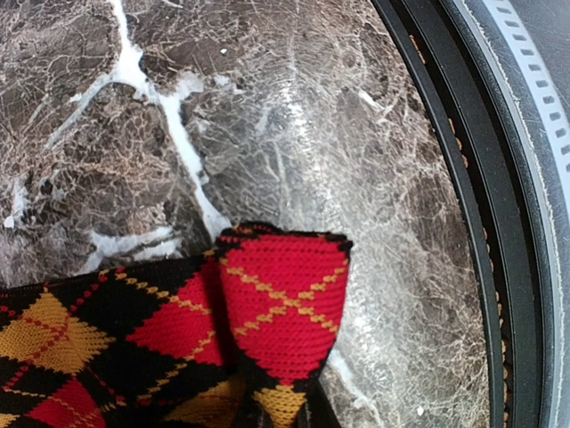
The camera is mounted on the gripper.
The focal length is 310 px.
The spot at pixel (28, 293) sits 80 mm from the camera.
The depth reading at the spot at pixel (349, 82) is 110 mm.
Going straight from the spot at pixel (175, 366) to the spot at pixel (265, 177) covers 68 mm.
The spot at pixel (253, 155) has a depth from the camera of 102 mm.
